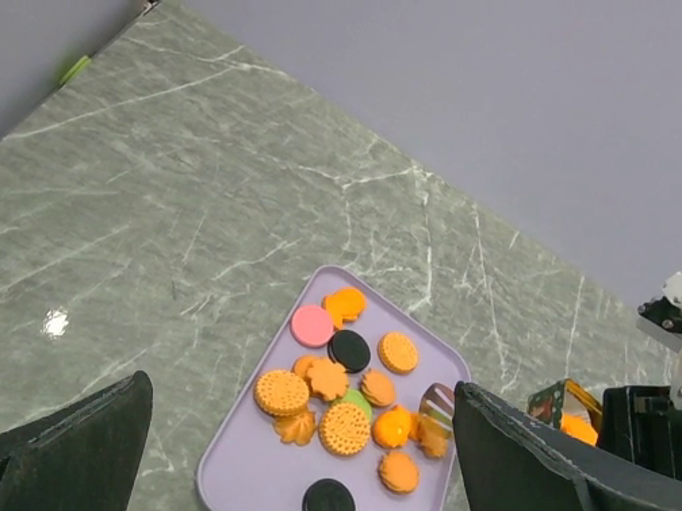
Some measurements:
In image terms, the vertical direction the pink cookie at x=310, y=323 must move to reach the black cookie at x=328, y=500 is down.
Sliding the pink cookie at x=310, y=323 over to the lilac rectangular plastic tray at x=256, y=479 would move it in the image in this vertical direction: down.
